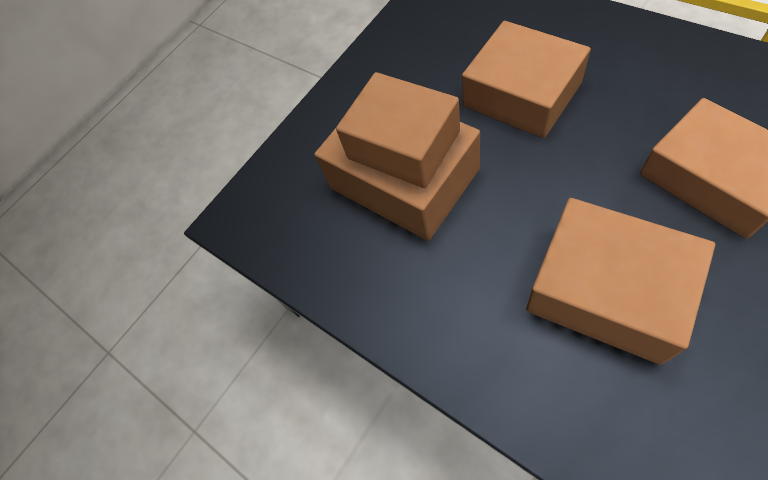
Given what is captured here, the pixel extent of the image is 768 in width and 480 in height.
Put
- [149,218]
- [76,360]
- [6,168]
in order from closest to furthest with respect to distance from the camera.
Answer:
[76,360], [149,218], [6,168]

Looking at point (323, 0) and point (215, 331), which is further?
point (323, 0)

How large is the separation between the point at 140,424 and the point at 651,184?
2126 millimetres

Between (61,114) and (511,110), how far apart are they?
2.698 metres

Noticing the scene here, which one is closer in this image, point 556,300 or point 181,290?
point 556,300

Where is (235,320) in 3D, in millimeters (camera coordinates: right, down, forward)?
(-674, 366, 2198)

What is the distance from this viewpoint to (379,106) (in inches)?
46.60

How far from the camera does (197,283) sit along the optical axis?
2.318m

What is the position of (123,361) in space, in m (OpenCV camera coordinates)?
(-1.184, 0.552, 2.200)

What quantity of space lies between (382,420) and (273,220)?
3.094ft

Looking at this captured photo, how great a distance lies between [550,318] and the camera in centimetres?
117.0

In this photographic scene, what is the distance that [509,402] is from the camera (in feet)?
3.693

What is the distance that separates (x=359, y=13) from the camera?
9.781 feet

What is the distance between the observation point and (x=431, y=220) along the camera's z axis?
1.271 meters

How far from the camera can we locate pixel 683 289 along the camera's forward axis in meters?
1.018

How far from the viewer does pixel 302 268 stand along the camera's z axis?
4.503 feet

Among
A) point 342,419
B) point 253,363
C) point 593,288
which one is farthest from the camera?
point 253,363

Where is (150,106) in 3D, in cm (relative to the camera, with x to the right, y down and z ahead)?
(-141.0, -80.6, 292.3)

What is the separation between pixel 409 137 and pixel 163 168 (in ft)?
6.631

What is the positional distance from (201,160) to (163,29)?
109.8cm

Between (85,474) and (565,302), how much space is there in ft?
6.762

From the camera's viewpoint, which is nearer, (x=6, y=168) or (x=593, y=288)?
(x=593, y=288)

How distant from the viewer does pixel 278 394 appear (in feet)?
6.610
